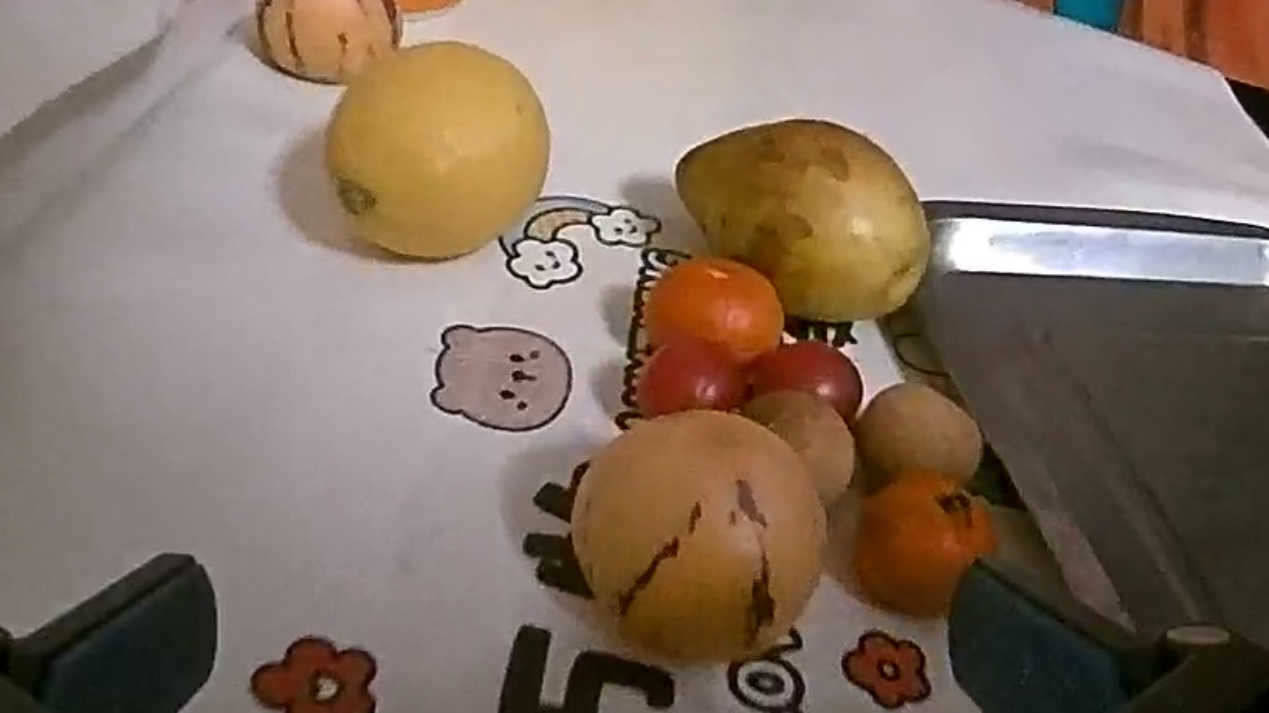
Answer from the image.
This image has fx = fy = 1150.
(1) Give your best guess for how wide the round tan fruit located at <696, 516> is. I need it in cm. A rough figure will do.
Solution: 4 cm
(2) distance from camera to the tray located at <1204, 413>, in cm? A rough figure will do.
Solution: 30 cm
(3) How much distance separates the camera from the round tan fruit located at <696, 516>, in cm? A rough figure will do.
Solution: 19 cm
